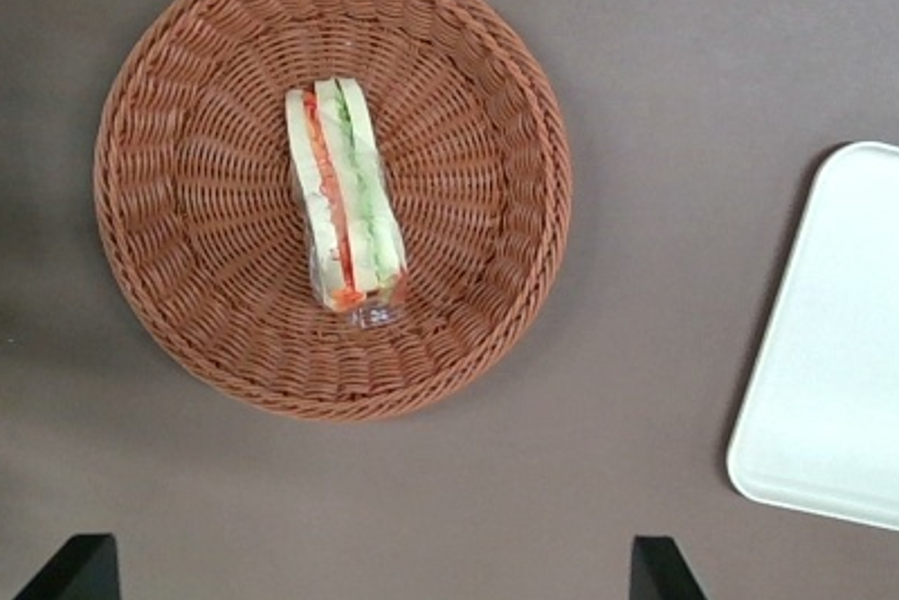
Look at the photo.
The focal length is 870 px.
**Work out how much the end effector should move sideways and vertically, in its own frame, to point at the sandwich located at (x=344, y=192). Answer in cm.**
Left: 4.4 centimeters, up: 4.0 centimeters

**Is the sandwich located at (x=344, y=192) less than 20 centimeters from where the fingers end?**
No

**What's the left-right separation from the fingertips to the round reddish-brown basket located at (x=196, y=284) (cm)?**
Left: 15.2 centimeters

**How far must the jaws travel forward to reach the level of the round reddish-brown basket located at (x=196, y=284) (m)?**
Approx. 0.417 meters

